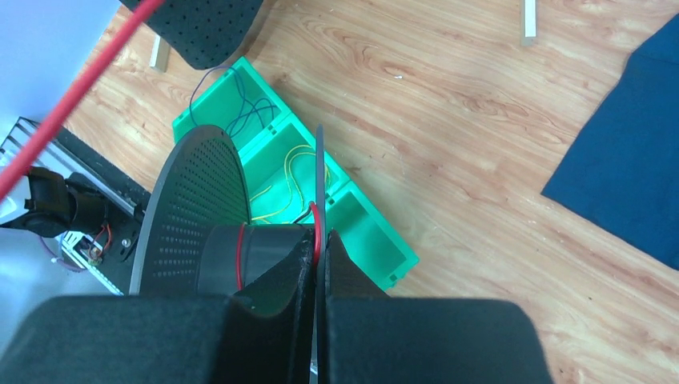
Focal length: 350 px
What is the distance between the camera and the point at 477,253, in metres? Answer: 0.429
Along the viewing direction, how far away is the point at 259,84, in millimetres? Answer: 464
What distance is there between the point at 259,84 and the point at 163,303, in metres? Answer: 0.466
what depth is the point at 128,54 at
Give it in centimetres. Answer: 64.7
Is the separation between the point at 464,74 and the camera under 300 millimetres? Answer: no
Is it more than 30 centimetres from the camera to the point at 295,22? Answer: yes
